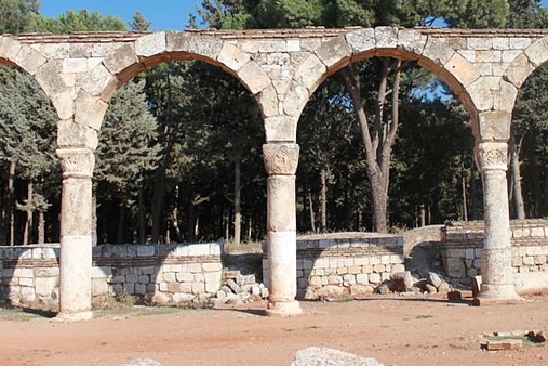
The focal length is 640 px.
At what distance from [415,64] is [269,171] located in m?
17.8

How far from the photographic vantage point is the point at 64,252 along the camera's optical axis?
12.2 metres

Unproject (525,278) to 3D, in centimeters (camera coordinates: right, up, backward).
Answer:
(517, -196, -1305)

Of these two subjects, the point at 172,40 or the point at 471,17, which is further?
the point at 471,17

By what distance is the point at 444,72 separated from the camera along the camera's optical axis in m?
12.4

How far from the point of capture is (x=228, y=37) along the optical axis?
40.6 feet

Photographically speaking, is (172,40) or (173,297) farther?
(173,297)

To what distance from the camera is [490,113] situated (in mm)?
12286

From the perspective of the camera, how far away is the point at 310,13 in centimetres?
2229

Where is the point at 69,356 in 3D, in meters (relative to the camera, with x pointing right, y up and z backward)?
(-2.75, -2.33, -8.85)

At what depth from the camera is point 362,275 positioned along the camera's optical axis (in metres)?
15.9

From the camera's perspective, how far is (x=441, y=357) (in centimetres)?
785

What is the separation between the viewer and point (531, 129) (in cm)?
3100

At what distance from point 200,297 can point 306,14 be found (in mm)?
11532

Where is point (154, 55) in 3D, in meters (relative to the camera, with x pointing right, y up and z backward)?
(-2.34, 2.48, -12.48)

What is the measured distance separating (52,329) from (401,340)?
236 inches

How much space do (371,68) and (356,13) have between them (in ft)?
18.7

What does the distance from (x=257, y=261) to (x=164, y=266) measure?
2.63m

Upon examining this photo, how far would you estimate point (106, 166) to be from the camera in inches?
1004

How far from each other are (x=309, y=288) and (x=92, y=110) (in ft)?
22.2

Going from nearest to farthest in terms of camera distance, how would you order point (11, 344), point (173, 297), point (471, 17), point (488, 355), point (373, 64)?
point (488, 355), point (11, 344), point (173, 297), point (471, 17), point (373, 64)

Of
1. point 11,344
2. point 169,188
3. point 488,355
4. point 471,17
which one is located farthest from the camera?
point 169,188
